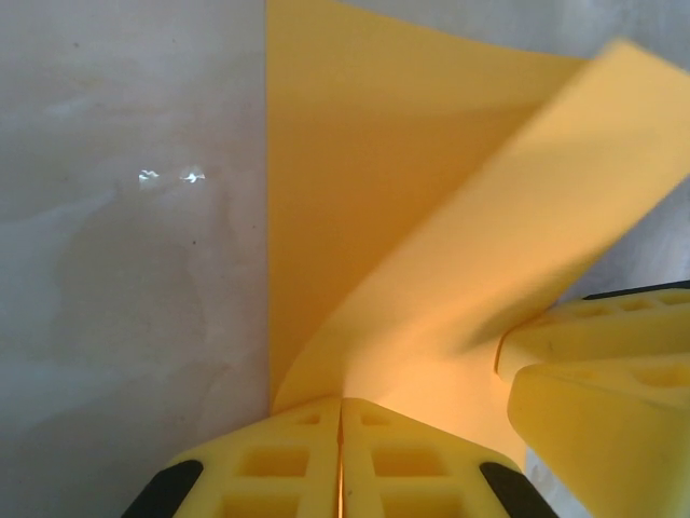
<question>I want to know how far point (303, 118) is from the camera. Round it.</question>
<answer>8 cm.</answer>
<question>Depth of point (143, 146) from the viewer? Round it.</question>
<answer>6 cm.</answer>
<question>Which is more close to camera, point (547, 133) or point (123, 132)?</question>
<answer>Point (123, 132).</answer>
<question>Point (644, 38) — depth? Round it.</question>
<answer>14 cm.</answer>
<question>Tell me the distance from the viewpoint to point (405, 111). Round it.</question>
<answer>9 cm.</answer>
<question>Distance of point (320, 378) from the lens? Round it.</question>
<answer>9 cm.</answer>
<question>how far is it point (303, 118) to point (320, 378)
Round it.</question>
<answer>5 cm.</answer>
<question>How far is it from point (547, 133) over to point (644, 38)? Round it.</question>
<answer>7 cm.</answer>
